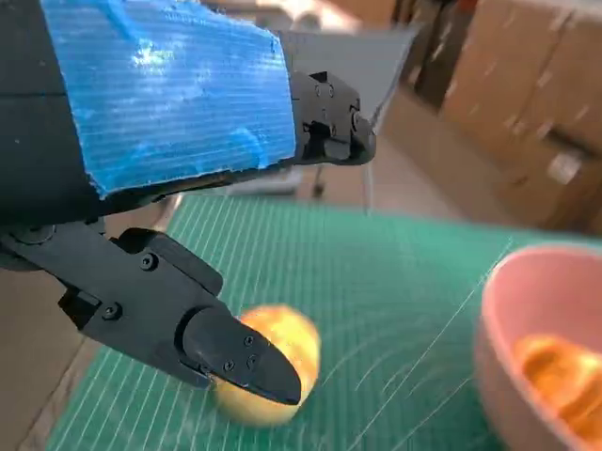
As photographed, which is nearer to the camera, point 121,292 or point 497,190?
point 121,292

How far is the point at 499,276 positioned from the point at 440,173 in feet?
6.219

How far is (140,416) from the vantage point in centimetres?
23.6

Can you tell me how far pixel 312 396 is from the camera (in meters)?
0.260

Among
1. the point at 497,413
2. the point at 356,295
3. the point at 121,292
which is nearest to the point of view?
the point at 121,292

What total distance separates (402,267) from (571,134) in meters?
1.939

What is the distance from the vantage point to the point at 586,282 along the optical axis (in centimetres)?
27.5

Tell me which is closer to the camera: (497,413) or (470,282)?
(497,413)

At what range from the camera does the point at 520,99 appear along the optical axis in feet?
6.675

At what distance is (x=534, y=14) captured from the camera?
1945 millimetres

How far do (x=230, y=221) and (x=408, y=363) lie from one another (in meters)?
0.227

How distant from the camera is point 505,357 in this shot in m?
0.196

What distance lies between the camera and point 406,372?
28.4cm

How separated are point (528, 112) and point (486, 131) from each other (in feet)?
0.922

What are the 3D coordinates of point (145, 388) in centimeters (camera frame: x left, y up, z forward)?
(10.6, -11.0, 25.0)

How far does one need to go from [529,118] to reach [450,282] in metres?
2.058

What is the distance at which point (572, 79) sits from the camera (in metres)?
1.791

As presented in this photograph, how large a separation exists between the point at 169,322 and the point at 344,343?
23.3cm

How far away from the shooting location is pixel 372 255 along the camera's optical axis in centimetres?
38.5

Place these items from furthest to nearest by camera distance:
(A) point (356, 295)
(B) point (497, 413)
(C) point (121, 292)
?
(A) point (356, 295) → (B) point (497, 413) → (C) point (121, 292)

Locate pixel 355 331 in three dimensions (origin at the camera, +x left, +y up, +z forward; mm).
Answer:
(-46, -87, 308)

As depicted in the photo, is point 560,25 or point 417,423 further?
point 560,25

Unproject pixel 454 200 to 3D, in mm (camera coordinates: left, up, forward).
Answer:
(-761, 134, 1806)
